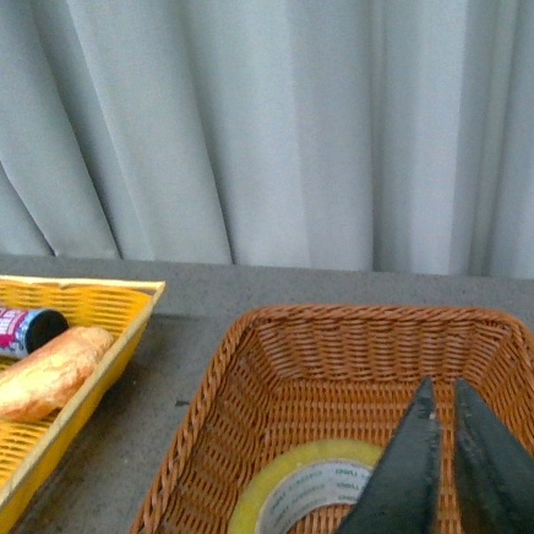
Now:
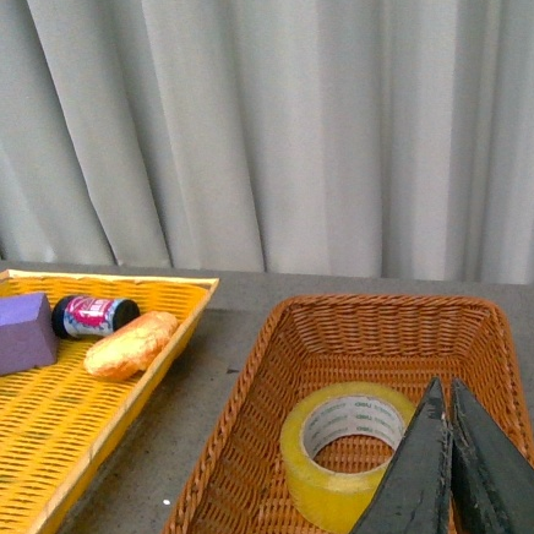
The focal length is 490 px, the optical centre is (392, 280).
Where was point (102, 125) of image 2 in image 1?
[9, 82]
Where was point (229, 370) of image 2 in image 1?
[179, 402]
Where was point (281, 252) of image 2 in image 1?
[251, 243]
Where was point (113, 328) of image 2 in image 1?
[27, 350]
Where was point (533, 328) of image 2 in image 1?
out of view
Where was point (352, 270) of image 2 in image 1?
[337, 262]
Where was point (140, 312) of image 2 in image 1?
[67, 325]
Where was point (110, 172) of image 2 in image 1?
[29, 143]
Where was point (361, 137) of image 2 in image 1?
[346, 99]
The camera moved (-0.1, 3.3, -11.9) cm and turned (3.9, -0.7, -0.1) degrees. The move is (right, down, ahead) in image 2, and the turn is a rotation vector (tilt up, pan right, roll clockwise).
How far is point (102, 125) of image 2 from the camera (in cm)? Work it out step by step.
Same point in image 1: (9, 82)
Lens distortion: small
Without the rotation = (9, 82) rotated by (-3.9, 0.7, 0.1) degrees = (28, 121)
Shift in x = 28 - 102 = -74 px
Pixels from centre = 28 - 392 = -364 px
Depth = (focal length · move right - pixels from centre · move ahead) / shift = (490 · (-0.1) - (-364) · (-11.9)) / (-74) = (-49 - 4331.6) / (-74) = -4380.6 / (-74) = 59.2 cm
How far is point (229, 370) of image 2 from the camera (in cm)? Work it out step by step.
Same point in image 1: (179, 402)
Lens distortion: small
Without the rotation = (179, 402) rotated by (-3.9, 0.7, 0.1) degrees = (182, 437)
Shift in y = 437 - 370 = 67 px
Pixels from centre = 437 - 280 = 157 px
Depth = (focal length · move down - pixels from centre · move ahead) / shift = (490 · 3.3 - 157 · (-11.9)) / 67 = (1617 - (-1868.3)) / 67 = 3485.3 / 67 = 52.0 cm
